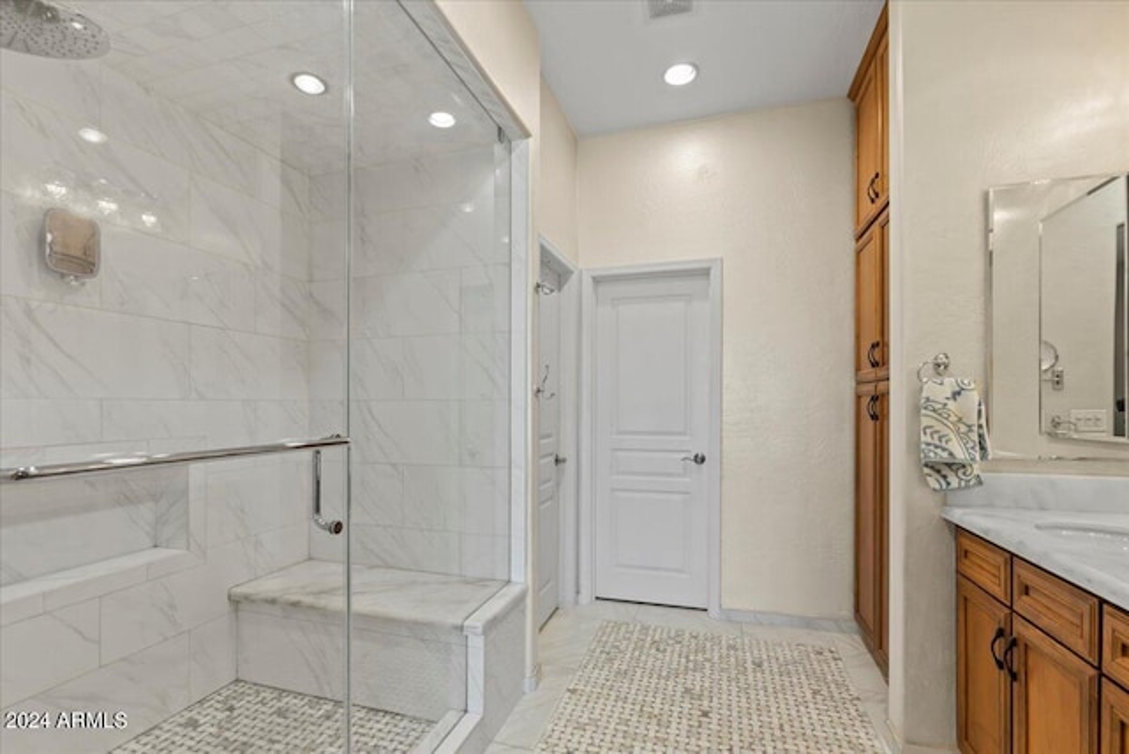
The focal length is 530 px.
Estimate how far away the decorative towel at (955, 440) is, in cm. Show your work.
Edges: (955, 376), (954, 490)
Real size ≈ 37.9 cm
Size in the image = sqrt((955 - 954)^2 + (490 - 376)^2) = 114 px
Distance = focal length * real size / size in the image = 530 * 37.9 / 114 = 176.2 cm
